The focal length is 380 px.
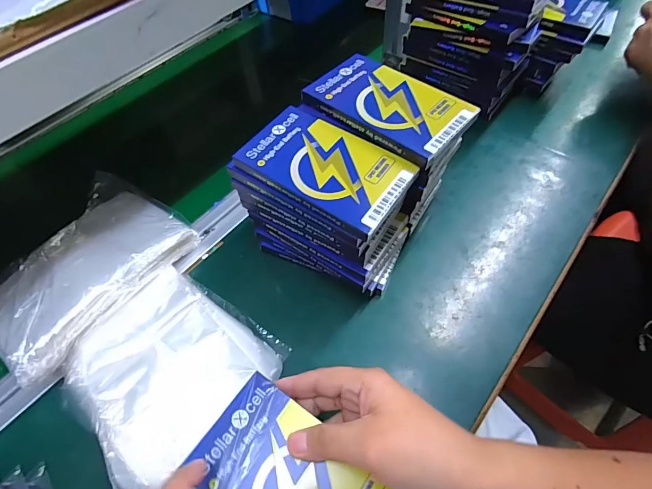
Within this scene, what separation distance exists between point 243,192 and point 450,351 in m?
0.233

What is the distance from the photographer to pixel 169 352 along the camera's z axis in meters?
0.320

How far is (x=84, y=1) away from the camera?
245mm

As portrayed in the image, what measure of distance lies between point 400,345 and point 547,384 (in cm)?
94.7

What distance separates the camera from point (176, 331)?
33.2cm

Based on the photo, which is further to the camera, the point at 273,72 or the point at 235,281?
the point at 273,72

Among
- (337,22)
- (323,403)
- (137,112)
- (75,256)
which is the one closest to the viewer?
(323,403)

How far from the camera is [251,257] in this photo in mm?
398

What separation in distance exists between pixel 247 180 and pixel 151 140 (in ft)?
1.452

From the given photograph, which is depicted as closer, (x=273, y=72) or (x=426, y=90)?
(x=426, y=90)

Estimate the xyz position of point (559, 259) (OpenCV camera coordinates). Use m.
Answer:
(0.232, 0.015, 0.375)

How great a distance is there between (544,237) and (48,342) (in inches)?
18.39

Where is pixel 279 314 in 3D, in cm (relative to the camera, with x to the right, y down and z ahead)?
(-4.4, 6.7, 35.7)

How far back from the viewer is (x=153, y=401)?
29.5cm

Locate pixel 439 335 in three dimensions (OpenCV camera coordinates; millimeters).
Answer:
(104, 83, 343)

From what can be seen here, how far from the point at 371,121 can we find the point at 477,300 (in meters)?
0.191

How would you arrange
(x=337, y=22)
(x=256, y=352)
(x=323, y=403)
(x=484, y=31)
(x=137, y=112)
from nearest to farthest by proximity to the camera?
1. (x=323, y=403)
2. (x=256, y=352)
3. (x=484, y=31)
4. (x=137, y=112)
5. (x=337, y=22)

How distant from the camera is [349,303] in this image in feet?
1.175

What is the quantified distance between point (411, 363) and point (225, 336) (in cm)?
16.6

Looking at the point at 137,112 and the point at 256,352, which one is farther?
the point at 137,112

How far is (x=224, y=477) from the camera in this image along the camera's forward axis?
9.41 inches

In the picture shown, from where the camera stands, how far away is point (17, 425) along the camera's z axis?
12.52 inches

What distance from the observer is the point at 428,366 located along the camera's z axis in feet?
1.072
